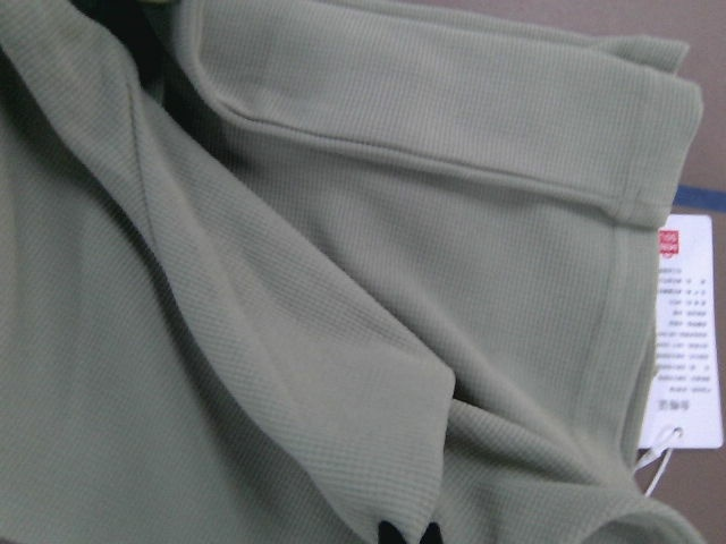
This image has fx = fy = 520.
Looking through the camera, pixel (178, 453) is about 20.0 cm away.
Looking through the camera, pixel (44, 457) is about 19.7 cm away.
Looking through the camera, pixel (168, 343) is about 20.5 cm away.
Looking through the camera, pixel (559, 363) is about 21.8 cm away.
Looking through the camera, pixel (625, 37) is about 23.6 cm away.
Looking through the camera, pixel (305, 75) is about 22.6 cm away.
